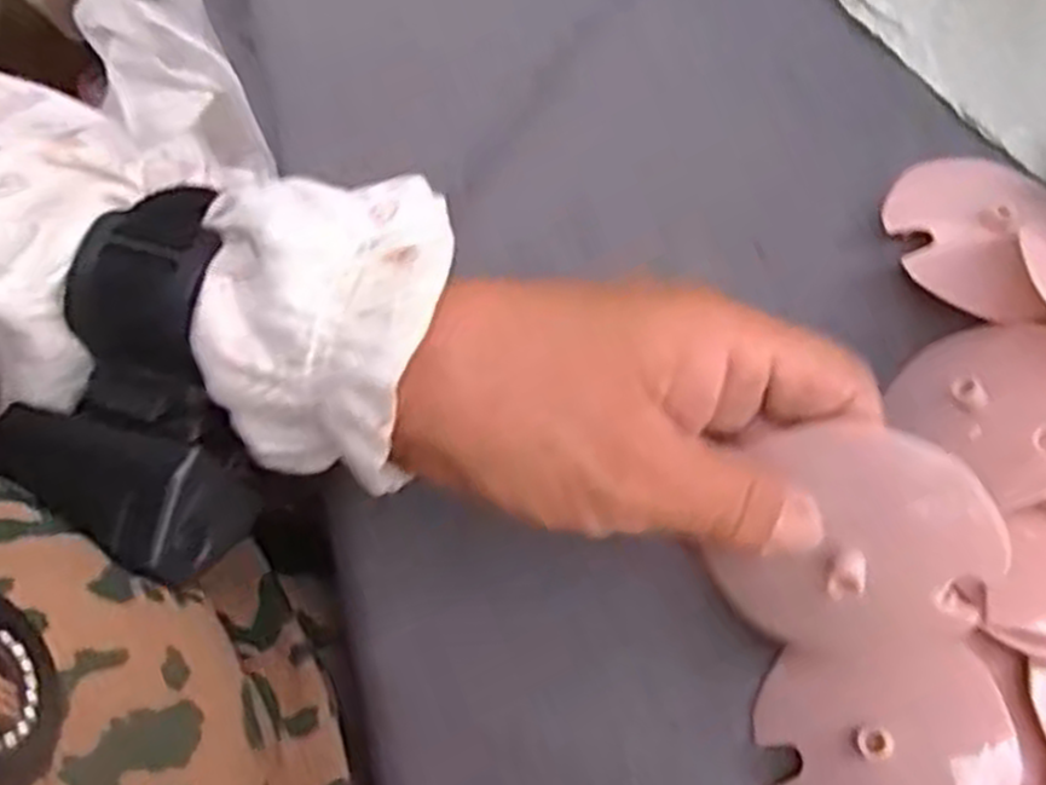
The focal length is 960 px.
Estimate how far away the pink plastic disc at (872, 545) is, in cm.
24.7
